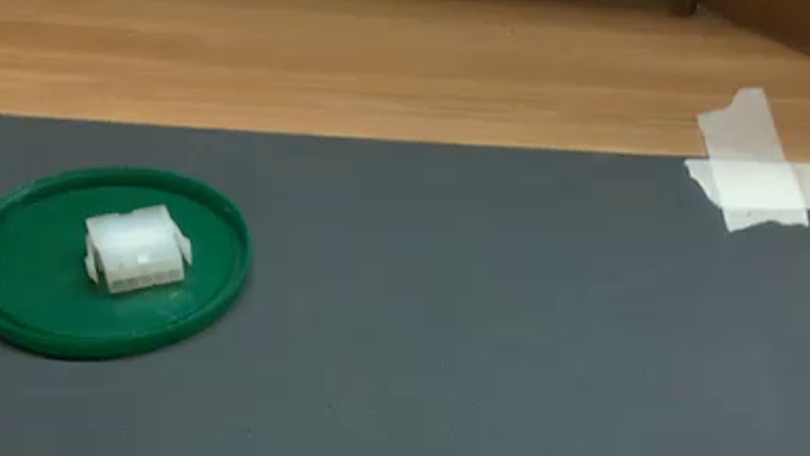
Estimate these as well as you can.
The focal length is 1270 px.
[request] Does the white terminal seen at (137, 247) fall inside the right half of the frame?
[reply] no
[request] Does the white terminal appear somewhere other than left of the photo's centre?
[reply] no
